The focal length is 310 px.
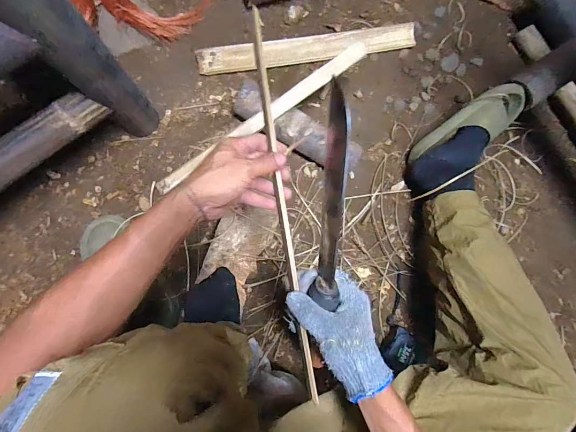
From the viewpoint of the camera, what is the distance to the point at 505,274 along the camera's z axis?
0.479 m

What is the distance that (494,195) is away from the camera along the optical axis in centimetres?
70.6

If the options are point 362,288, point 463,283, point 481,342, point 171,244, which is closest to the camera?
point 171,244

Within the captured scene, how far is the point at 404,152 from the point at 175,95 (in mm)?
514

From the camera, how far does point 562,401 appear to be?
1.265ft

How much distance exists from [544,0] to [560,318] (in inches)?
27.32

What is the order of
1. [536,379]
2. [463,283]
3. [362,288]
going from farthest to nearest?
1. [362,288]
2. [463,283]
3. [536,379]

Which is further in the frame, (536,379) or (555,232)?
(555,232)

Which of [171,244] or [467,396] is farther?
[467,396]

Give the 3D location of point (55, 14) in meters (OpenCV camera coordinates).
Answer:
(-0.245, -0.213, 0.318)

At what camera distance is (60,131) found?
1.555ft

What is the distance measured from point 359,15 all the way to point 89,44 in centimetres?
57.1

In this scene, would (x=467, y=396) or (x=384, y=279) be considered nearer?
(x=467, y=396)

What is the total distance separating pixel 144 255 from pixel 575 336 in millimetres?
897

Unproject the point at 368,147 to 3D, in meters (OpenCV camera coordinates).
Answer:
(0.178, -0.151, 0.681)

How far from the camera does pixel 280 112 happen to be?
597 millimetres

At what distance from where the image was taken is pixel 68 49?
35.4 centimetres

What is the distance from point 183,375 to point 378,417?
0.239 m

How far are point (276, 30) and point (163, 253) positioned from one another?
59.9cm

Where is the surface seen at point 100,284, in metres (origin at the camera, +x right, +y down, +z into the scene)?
(-0.164, 0.060, 0.267)

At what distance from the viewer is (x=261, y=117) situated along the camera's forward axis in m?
0.605

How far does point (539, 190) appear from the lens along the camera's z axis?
2.354 feet

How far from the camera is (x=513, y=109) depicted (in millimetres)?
617
